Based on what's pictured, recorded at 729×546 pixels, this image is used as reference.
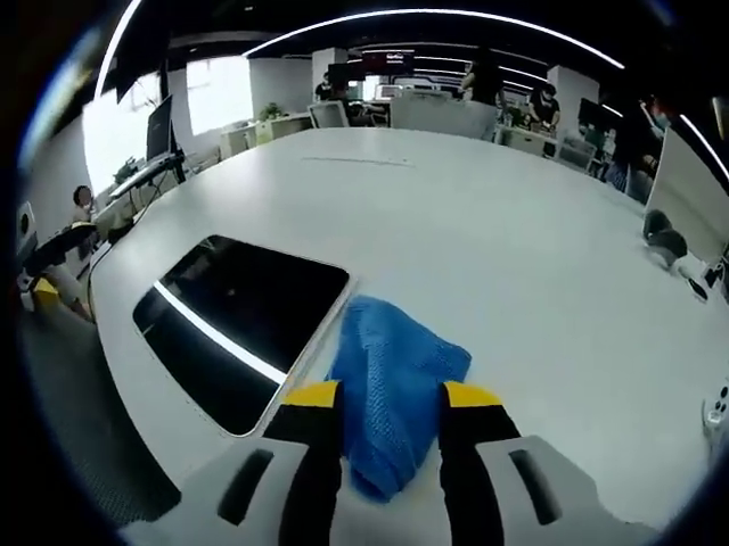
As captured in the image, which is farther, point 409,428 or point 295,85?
point 295,85

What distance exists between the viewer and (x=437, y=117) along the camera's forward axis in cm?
100.1

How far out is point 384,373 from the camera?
0.355 feet

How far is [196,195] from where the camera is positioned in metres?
0.43

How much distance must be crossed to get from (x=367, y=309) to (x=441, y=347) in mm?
50

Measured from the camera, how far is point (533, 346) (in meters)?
0.15

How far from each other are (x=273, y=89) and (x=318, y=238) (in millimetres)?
6149

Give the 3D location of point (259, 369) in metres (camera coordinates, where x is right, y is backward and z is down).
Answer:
(-0.077, -0.133, 0.059)

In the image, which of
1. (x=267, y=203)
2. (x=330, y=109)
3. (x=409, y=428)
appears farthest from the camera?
(x=330, y=109)

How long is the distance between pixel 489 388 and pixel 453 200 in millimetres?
274

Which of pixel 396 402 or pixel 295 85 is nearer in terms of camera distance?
pixel 396 402

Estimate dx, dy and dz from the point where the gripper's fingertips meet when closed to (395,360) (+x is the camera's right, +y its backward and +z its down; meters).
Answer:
(-0.003, 0.011, -0.014)

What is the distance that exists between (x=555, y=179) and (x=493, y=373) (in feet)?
2.21

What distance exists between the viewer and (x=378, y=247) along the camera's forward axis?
0.24m

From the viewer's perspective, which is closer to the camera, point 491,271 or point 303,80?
point 491,271

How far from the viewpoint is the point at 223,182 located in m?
0.47

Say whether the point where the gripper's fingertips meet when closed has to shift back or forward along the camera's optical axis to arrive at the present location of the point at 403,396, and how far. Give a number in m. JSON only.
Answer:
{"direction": "back", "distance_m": 0.030}

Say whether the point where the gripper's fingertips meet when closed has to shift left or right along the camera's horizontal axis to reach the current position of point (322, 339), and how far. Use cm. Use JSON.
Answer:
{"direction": "left", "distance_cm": 4.9}

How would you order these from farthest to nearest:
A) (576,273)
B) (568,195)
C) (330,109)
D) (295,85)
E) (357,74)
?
(295,85)
(357,74)
(330,109)
(568,195)
(576,273)

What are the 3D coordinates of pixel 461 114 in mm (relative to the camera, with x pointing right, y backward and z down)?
(440, -1001, -865)

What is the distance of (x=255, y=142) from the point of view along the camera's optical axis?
139.52 inches

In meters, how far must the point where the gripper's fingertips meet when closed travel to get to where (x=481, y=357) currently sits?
0.06

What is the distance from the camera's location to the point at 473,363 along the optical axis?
0.463 ft

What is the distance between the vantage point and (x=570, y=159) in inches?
68.40

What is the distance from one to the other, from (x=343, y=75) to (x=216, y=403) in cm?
453.2

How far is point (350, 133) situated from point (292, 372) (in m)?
0.96

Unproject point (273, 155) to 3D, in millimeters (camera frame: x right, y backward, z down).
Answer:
(-330, -635, -386)
